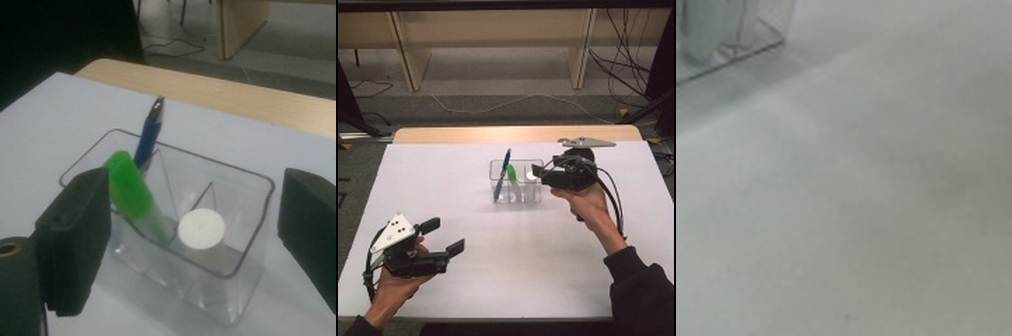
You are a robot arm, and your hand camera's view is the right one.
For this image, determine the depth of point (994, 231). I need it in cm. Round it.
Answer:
31 cm
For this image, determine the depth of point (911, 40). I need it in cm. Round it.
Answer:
41 cm
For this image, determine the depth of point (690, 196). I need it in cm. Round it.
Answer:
28 cm
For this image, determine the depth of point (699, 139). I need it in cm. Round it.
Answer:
30 cm
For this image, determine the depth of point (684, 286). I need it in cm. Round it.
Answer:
24 cm
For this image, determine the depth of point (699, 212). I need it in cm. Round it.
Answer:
27 cm
